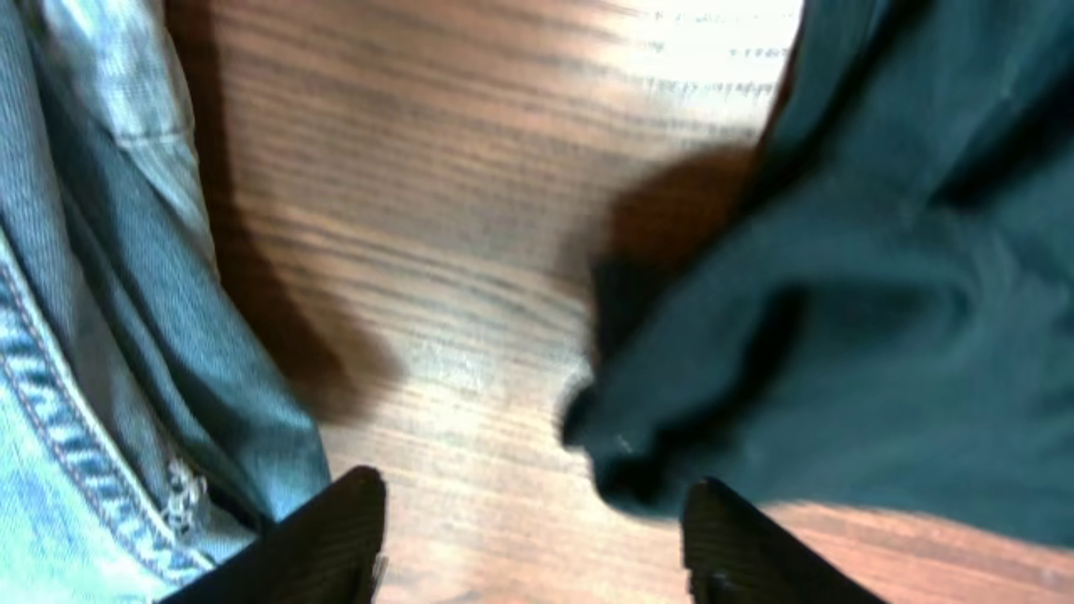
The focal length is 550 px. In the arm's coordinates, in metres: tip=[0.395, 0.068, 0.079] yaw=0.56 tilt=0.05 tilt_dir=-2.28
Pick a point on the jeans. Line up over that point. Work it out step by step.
Jeans: pixel (161, 453)
Where the gripper would land: (548, 288)
Gap right in the picture ≈ -0.095 m
Gap up in the picture ≈ -0.023 m
Picture right, in the arm's axes = (cos(yaw), sin(yaw)) = (cos(0.56), sin(0.56)) = (0.847, 0.531)
Picture up, in the arm's axes = (-sin(yaw), cos(yaw)) = (-0.531, 0.847)
Move = gap right · picture right + gap up · picture up = -0.095 · (0.847, 0.531) + (-0.023) · (-0.531, 0.847) = (-0.068, -0.070) m
Goal = tip + move = (0.395, 0.068) + (-0.068, -0.070) = (0.327, -0.002) m
Distance to move = √((-0.068)² + (-0.070)²) = 0.098 m
Lined up to begin with (within 0.02 m)? 0.098 ≥ 0.02, so no
